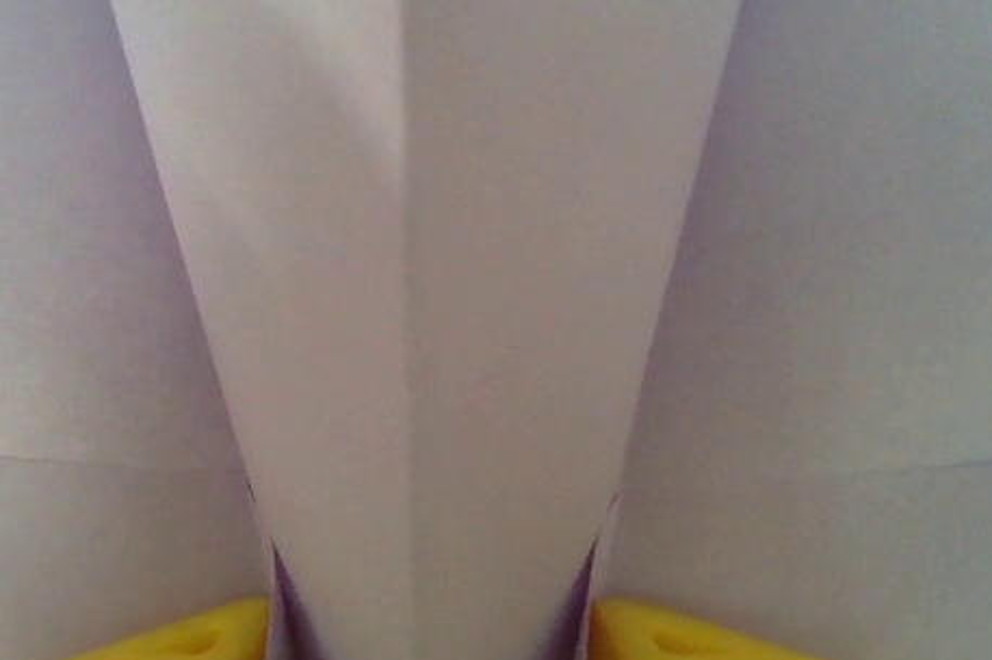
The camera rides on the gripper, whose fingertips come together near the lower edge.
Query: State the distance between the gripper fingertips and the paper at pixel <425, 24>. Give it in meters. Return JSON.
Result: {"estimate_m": 0.065}
